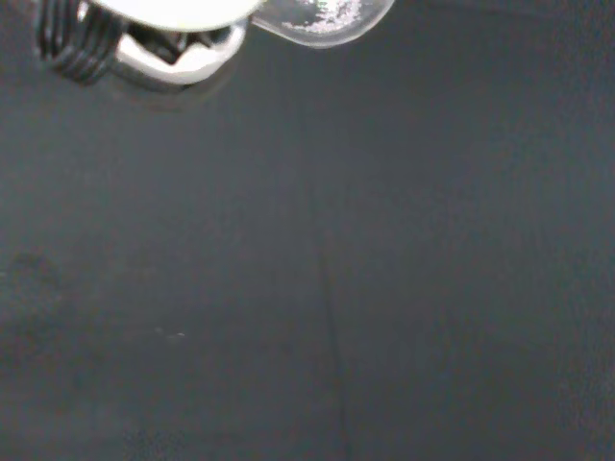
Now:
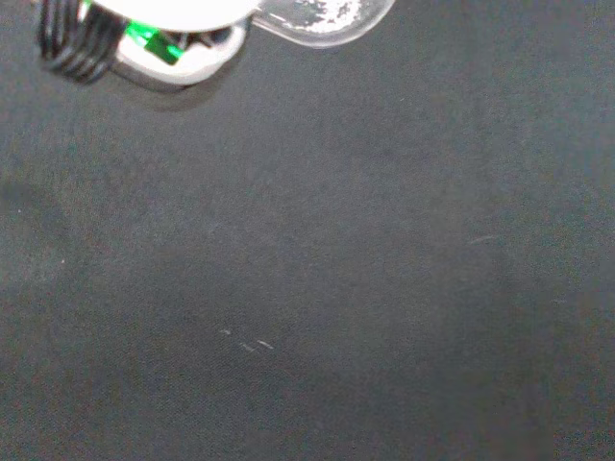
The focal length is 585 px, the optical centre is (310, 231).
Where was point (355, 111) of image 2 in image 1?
[235, 194]
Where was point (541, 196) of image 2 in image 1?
[349, 237]
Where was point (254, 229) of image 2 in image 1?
[175, 269]
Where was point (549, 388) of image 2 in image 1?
[351, 346]
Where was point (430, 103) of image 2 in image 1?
[282, 186]
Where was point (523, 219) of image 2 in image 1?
[338, 252]
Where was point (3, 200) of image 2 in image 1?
[22, 264]
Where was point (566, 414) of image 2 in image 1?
[360, 359]
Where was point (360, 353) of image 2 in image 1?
[241, 335]
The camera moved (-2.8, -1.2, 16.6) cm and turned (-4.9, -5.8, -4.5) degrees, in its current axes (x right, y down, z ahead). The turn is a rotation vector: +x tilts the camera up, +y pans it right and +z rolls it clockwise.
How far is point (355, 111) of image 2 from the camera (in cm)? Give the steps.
Match in image 1: (235, 194)
Lens distortion: small
Corrected for the turn = (235, 194) rotated by (4.9, 5.8, 4.5) degrees = (299, 140)
Parallax in x = 299 - 355 = -56 px
Pixels from centre = 299 - 310 = -11 px
Depth = (focal length * move right - pixels from centre * move ahead) / parallax = (585 * (-2.8) - (-11) * 16.6) / (-56) = (-1638 - (-182.6)) / (-56) = -1455.4 / (-56) = 26.0 cm
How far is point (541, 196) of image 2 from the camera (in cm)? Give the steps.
Match in image 1: (349, 237)
Lens distortion: small
Corrected for the turn = (349, 237) rotated by (4.9, 5.8, 4.5) degrees = (411, 192)
Parallax in x = 411 - 541 = -130 px
Pixels from centre = 411 - 310 = 101 px
Depth = (focal length * move right - pixels from centre * move ahead) / parallax = (585 * (-2.8) - 101 * 16.6) / (-130) = (-1638 - 1676.6) / (-130) = -3314.6 / (-130) = 25.5 cm
